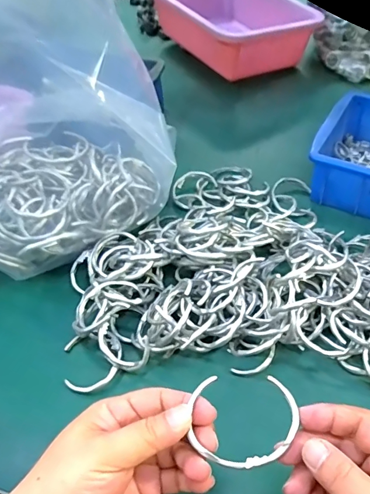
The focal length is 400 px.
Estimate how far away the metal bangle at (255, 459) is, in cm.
24.3
